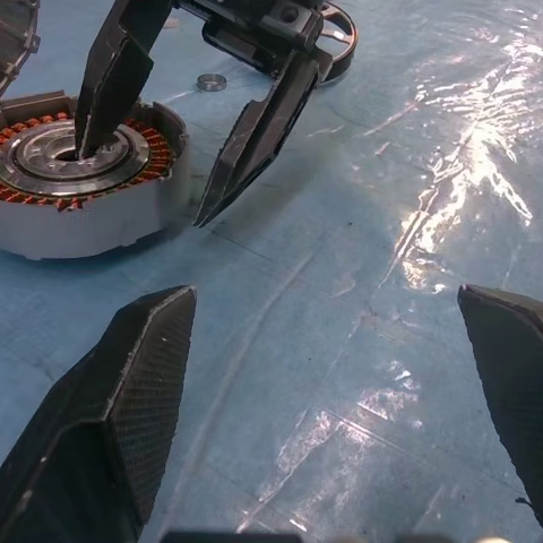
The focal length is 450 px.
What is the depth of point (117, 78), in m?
0.171
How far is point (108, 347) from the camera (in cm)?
7.2
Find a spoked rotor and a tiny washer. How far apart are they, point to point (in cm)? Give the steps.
Spoked rotor: at (342, 32), depth ≈ 32.7 cm
Tiny washer: at (214, 80), depth ≈ 30.2 cm
Gap across the image ≈ 10.2 cm
Depth gap = 32.7 - 30.2 = 2.5 cm
Straight-line distance = sqrt(gap across the image^2 + depth gap^2) = sqrt(10.2^2 + 2.5^2) = 10.5 cm
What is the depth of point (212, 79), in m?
0.302
